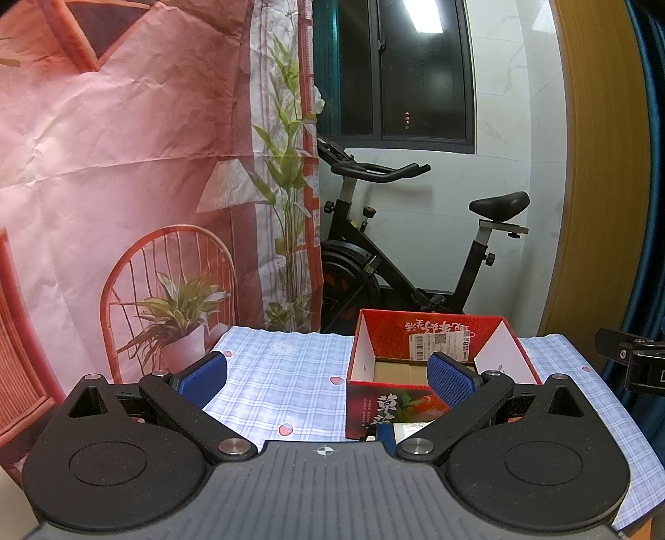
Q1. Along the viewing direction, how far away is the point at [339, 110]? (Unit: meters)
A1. roughly 1.56 m

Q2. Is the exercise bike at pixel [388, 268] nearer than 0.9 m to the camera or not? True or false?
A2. false

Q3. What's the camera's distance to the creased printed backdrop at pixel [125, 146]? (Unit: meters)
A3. roughly 0.44 m

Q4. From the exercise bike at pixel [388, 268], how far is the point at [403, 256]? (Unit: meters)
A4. roughly 0.26 m

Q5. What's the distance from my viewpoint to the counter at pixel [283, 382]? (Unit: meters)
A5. roughly 0.60 m

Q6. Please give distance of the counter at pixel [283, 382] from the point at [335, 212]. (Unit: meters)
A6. roughly 0.86 m

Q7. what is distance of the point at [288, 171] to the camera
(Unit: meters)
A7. roughly 0.97 m

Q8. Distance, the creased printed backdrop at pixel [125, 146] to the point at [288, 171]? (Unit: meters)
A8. roughly 0.59 m

